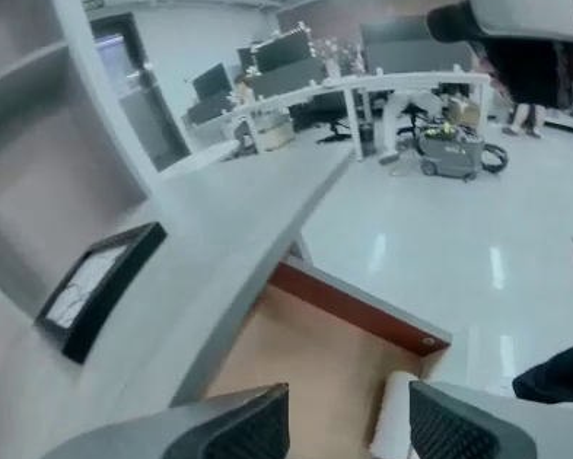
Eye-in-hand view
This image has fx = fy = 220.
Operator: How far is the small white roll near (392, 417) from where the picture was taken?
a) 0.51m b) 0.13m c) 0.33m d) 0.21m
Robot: b) 0.13m
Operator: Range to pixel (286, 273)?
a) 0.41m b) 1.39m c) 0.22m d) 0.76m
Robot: c) 0.22m
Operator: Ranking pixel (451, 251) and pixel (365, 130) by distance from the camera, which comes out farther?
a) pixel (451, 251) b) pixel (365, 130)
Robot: b) pixel (365, 130)
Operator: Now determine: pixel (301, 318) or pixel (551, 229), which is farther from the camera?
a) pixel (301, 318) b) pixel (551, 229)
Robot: b) pixel (551, 229)
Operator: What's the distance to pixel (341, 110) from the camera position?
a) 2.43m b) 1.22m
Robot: a) 2.43m
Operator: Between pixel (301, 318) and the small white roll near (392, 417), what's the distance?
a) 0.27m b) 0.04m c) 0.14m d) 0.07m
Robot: c) 0.14m
